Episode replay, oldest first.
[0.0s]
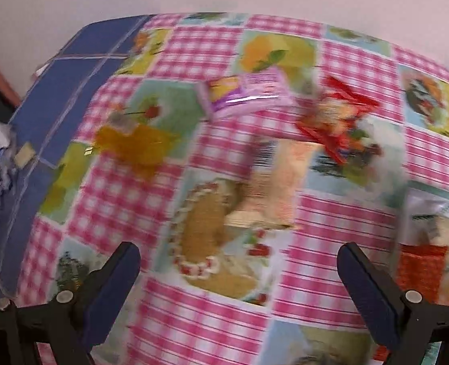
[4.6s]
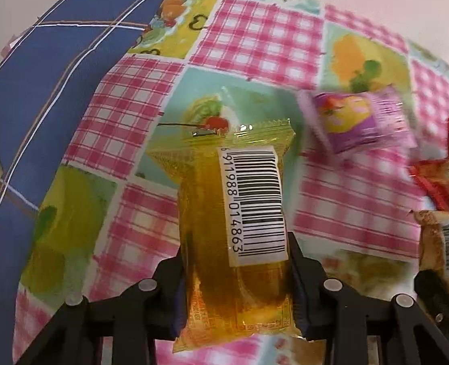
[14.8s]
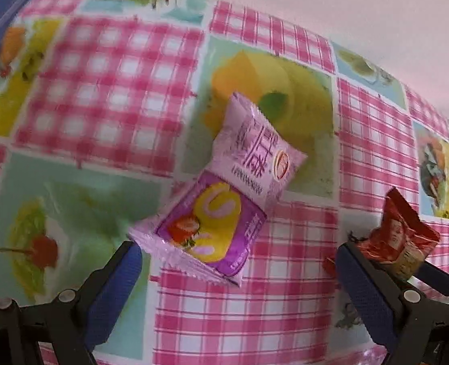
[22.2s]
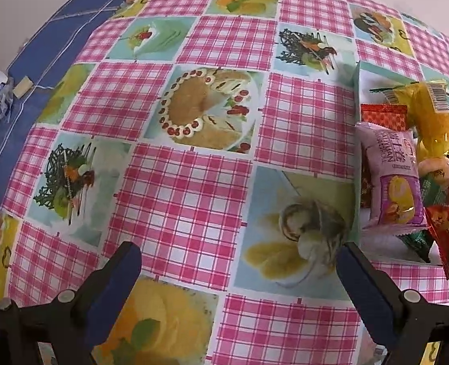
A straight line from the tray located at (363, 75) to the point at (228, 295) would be 29.7 cm long.
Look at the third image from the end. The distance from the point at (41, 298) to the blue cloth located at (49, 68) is 25.3 cm.
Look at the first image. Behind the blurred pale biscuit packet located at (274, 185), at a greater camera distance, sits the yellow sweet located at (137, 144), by 4.1 cm.
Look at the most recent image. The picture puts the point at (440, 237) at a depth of 15.5 cm.
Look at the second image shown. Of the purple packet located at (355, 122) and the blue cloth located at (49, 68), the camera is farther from the blue cloth.
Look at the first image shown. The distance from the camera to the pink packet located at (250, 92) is 25.6 cm.
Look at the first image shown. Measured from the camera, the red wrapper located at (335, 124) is 22.1 cm away.
